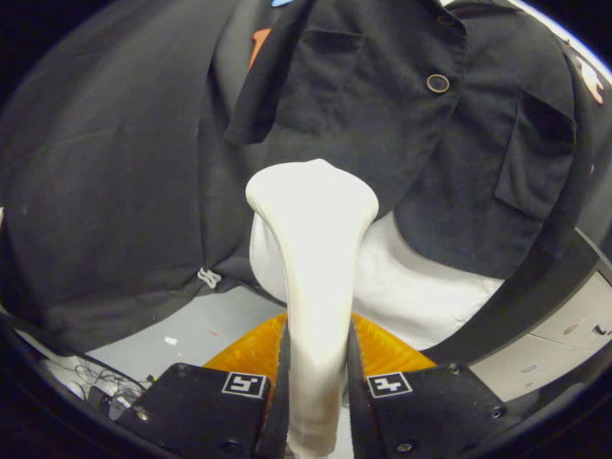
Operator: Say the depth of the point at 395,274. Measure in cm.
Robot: 24 centimetres
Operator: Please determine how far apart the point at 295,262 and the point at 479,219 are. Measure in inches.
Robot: 8 inches
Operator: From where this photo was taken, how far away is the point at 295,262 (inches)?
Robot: 5 inches
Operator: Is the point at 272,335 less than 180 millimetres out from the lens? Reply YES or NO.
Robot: YES
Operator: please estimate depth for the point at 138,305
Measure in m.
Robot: 0.83 metres
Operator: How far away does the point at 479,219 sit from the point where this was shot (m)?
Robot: 0.19 metres
